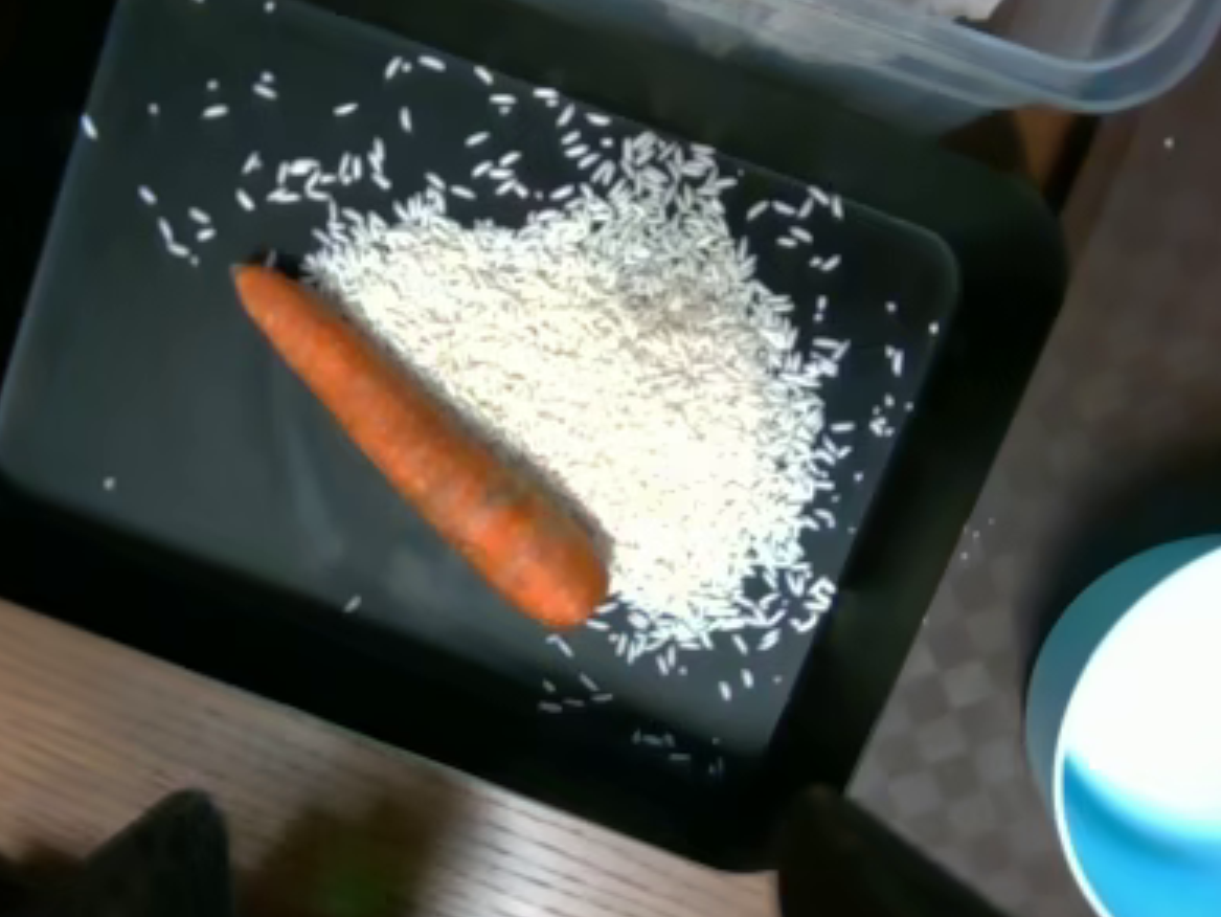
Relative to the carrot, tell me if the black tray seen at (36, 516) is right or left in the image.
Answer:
left
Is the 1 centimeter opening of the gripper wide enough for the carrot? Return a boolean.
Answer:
false
